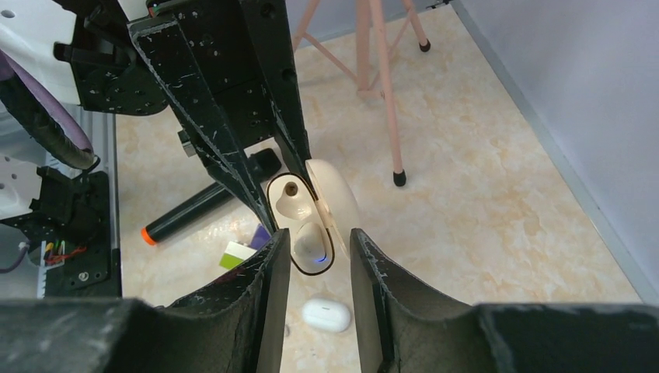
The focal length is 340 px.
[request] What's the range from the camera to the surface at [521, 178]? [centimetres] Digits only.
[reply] 52.1
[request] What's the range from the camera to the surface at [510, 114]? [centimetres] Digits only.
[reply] 56.5
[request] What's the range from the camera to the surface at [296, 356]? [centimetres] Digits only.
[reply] 45.6
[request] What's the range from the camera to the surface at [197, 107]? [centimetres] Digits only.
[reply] 16.6
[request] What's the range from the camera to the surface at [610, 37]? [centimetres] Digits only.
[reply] 41.4
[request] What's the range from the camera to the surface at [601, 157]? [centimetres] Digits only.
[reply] 48.0
